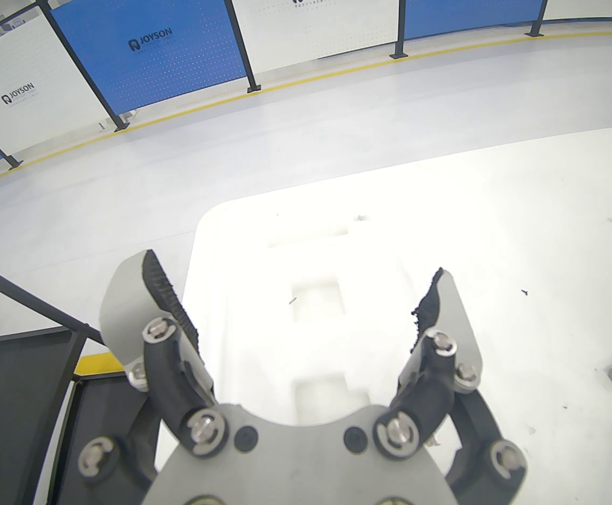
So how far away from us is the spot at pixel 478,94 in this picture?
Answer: 1.752 metres.
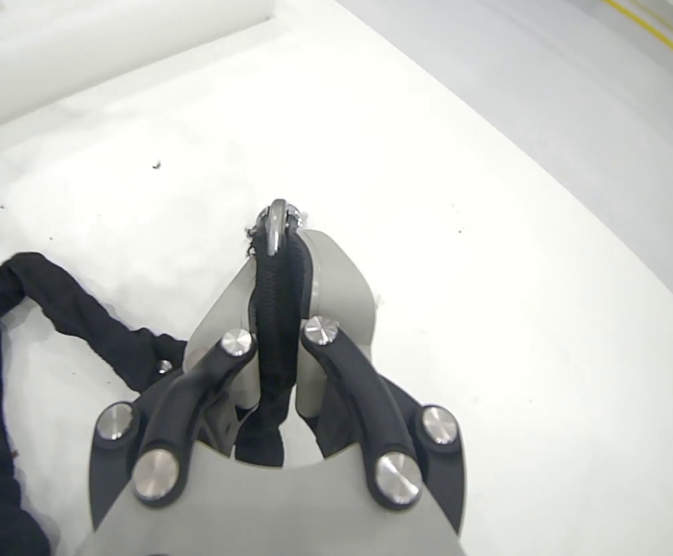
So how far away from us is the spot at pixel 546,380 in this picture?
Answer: 0.206 metres.
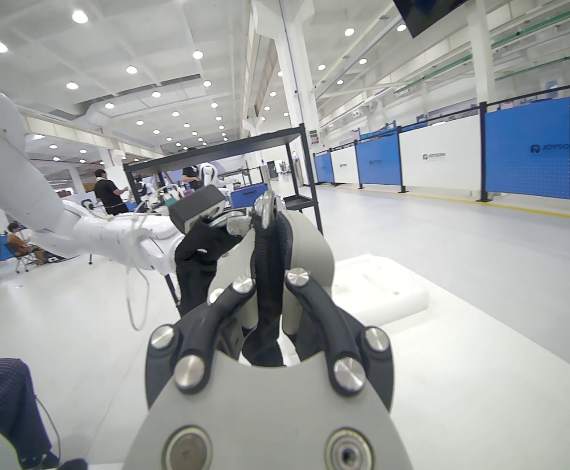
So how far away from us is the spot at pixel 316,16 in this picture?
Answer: 3.688 metres.
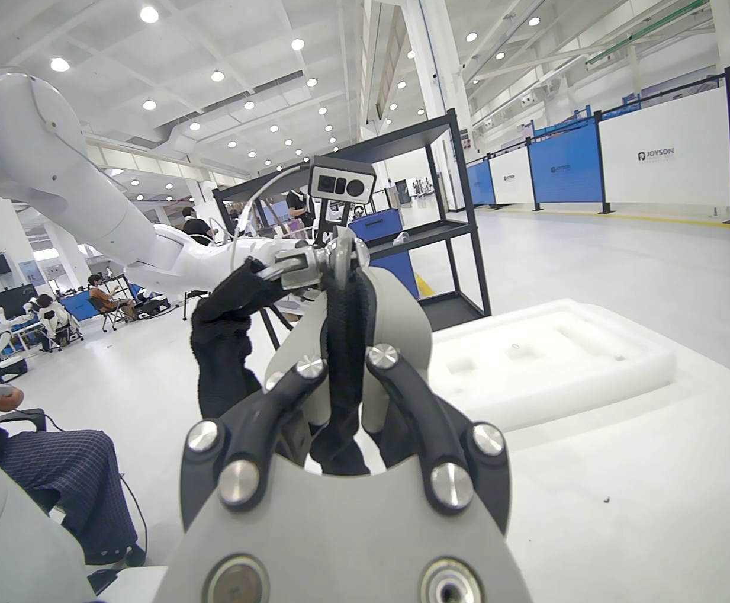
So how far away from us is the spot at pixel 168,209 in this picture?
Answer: 5.594 metres.
